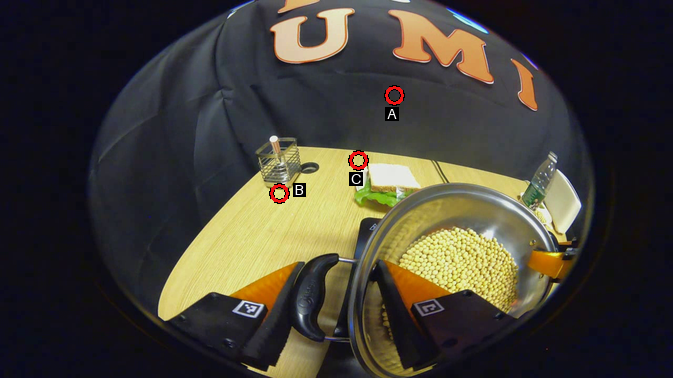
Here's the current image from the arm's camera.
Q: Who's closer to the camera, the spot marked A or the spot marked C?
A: the spot marked A
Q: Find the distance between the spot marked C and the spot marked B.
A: 29.4 cm
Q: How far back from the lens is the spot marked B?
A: 46.0 cm
